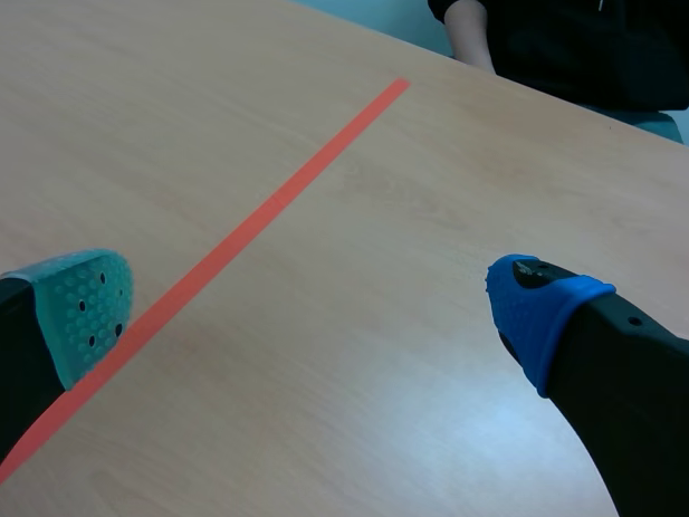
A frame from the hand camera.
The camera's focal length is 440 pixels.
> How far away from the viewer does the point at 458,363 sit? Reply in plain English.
About 33 centimeters from the camera.
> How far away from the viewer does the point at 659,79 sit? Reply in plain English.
About 69 centimeters from the camera.
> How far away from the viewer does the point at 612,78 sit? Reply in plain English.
About 70 centimeters from the camera.
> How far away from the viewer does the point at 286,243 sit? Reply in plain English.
About 38 centimeters from the camera.
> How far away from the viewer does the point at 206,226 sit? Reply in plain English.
About 39 centimeters from the camera.
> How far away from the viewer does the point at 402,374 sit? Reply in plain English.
About 32 centimeters from the camera.
